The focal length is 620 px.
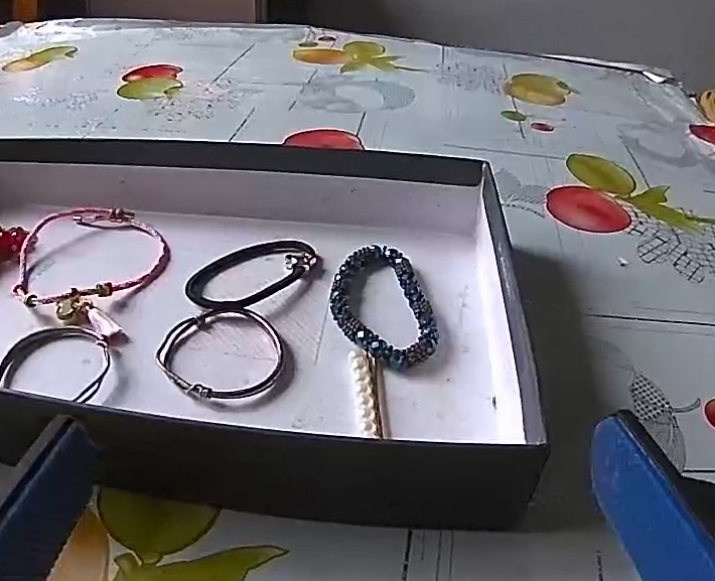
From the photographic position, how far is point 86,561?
156 millimetres

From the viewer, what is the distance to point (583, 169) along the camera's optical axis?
1.242 ft

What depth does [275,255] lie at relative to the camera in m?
0.28

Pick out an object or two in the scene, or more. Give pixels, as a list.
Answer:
- pearl strand (368, 390)
- blue bead bracelet (383, 304)

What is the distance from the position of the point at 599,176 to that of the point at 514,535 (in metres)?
0.27

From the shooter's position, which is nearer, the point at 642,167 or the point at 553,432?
the point at 553,432

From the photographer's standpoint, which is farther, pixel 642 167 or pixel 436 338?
pixel 642 167

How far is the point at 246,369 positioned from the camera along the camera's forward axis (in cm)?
22.1

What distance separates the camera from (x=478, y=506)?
0.542ft

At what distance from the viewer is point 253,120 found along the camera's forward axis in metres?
0.41

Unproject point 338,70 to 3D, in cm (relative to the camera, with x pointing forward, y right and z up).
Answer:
(51.1, -1.5, 18.9)

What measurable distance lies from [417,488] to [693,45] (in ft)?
4.91

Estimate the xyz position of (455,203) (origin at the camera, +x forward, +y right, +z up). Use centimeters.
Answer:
(29.2, 4.7, 4.1)

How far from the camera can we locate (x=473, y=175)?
0.932ft

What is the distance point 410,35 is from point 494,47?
0.20 metres

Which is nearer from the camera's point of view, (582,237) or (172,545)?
(172,545)

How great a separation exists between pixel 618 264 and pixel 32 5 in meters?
0.77

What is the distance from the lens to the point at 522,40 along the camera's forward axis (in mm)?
1334
